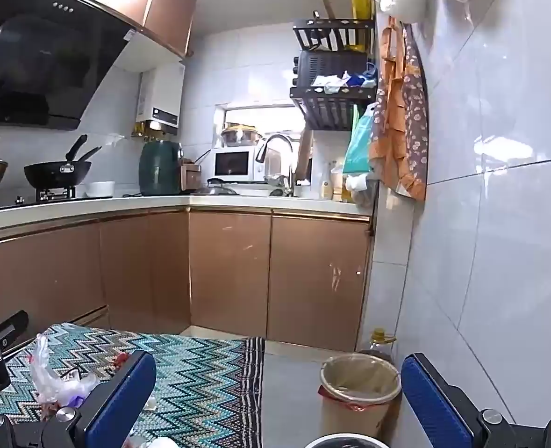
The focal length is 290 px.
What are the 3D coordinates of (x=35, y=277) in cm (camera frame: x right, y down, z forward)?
(-70.1, 11.9, 61.3)

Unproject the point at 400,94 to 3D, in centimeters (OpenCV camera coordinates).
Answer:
(43.6, -47.9, 89.3)

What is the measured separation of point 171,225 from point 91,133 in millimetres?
781

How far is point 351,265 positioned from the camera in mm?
1263

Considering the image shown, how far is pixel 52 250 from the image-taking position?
68.1 cm

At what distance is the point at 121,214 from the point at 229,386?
0.800 meters

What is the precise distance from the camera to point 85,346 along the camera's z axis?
538mm

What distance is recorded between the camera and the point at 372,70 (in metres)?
1.134

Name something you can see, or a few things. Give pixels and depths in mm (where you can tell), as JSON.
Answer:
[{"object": "tiled wall", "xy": [528, 278]}, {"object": "tan liner", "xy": [358, 393]}, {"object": "oil bottle", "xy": [382, 339], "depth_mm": 968}]

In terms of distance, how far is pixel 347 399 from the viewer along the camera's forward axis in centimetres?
69.1

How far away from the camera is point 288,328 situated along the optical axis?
4.500 feet

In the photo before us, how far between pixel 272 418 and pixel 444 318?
765 millimetres

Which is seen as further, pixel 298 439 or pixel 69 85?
pixel 69 85

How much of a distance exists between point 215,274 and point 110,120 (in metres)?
1.156

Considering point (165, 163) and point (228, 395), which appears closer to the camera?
point (228, 395)

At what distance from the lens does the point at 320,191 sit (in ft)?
6.044

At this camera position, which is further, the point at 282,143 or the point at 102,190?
the point at 282,143

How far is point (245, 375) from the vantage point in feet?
1.660
